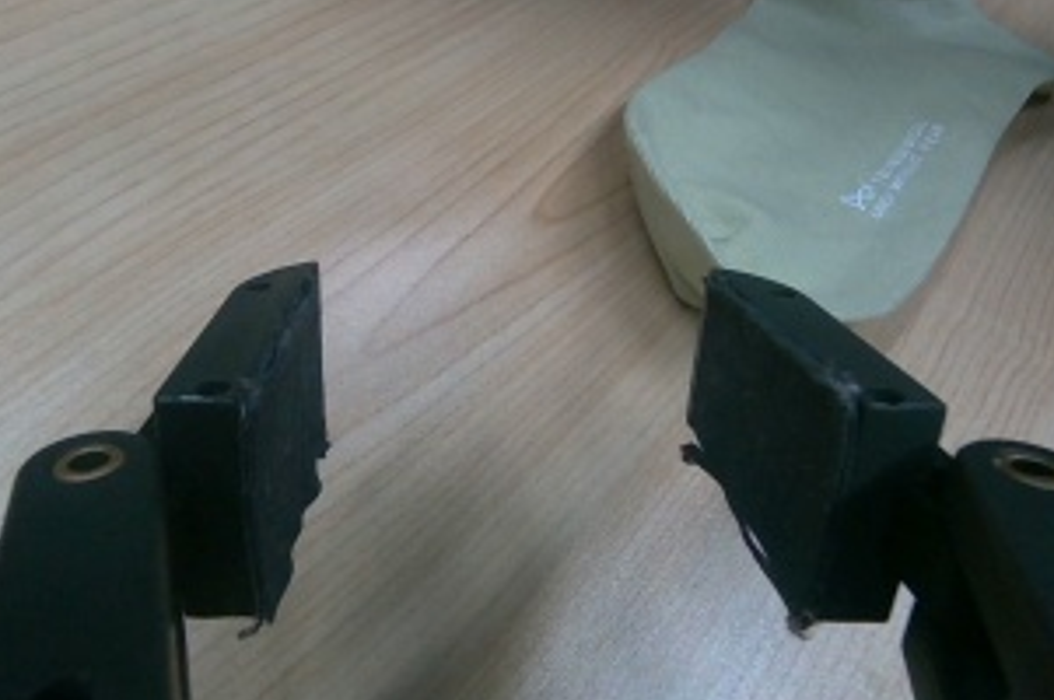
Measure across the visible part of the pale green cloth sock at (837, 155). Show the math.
Real span ≈ 7.8 cm
Opposite edges: (702, 53), (947, 239)
Span in the image = √((947 - 702)² + (239 - 53)²) = 308 px
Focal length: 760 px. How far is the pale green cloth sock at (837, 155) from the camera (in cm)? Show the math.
Depth = focal length × real span / span in the image = 760 × 7.8 / 308 = 19.2 cm
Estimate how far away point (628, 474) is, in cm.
13.1
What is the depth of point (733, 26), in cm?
22.0
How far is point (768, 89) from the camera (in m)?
0.205
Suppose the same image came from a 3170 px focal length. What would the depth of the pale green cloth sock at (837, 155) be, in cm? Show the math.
Depth = focal length × real span / span in the image = 3170 × 7.8 / 308 = 80.3 cm
